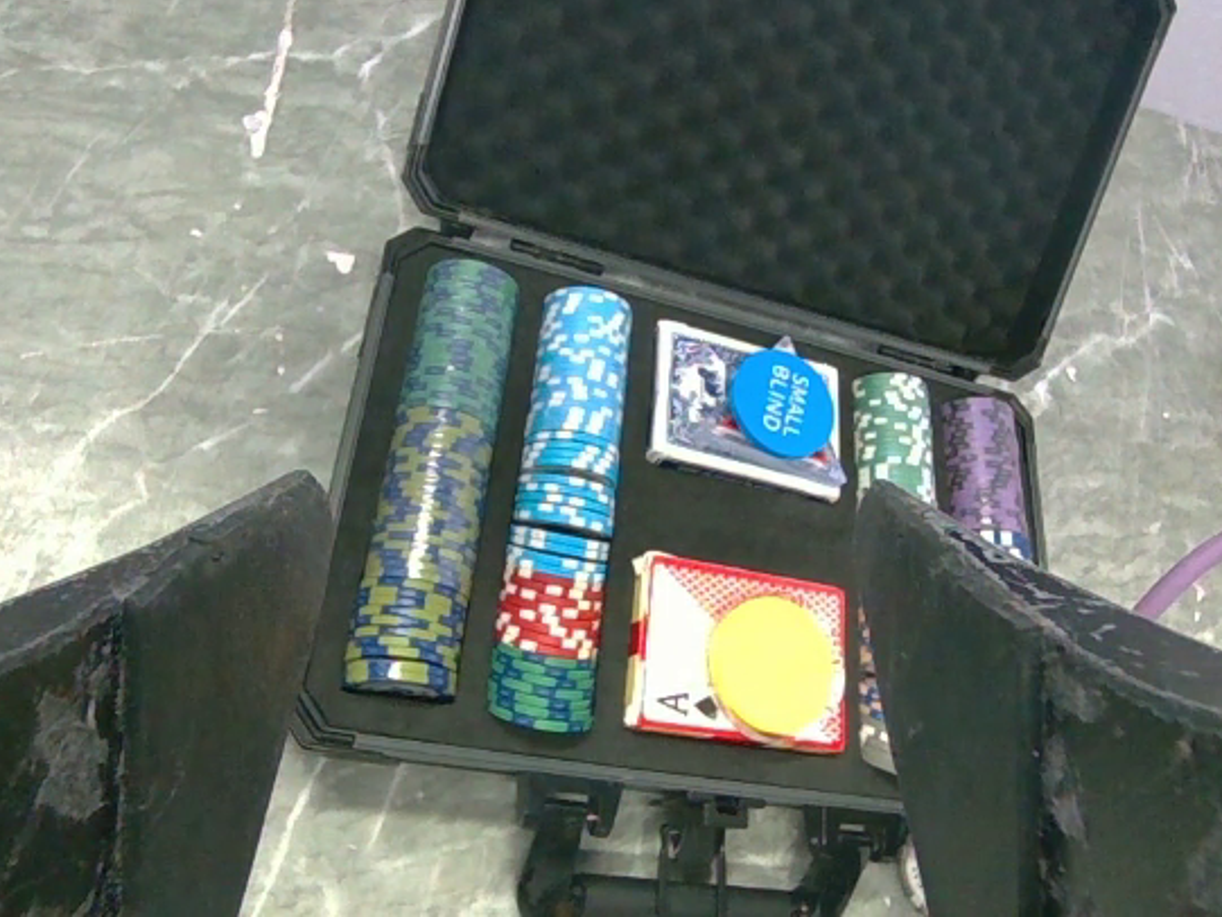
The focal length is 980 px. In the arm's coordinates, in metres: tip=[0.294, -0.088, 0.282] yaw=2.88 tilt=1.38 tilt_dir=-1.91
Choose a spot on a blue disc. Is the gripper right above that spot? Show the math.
Blue disc: pixel (782, 396)
Going straight down, the gripper lands at: (366, 708)
Error right in the image ≈ 0.154 m
Error up in the image ≈ 0.136 m
Image right, in the arm's axes = (cos(yaw), sin(yaw)) = (cos(2.88), sin(2.88)) = (-0.966, 0.259)
Image up, in the arm's axes = (-sin(yaw), cos(yaw)) = (-0.259, -0.966)
Move = error right × image right + error up × image up = 0.154 × (-0.966, 0.259) + 0.136 × (-0.259, -0.966) = (-0.184, -0.091) m
Goal = tip + move = (0.294, -0.088) + (-0.184, -0.091) = (0.110, -0.179) m
Distance to move = √((-0.184)² + (-0.091)²) = 0.205 m
Lined up (within 0.02 m)? 0.205 ≥ 0.02, so no
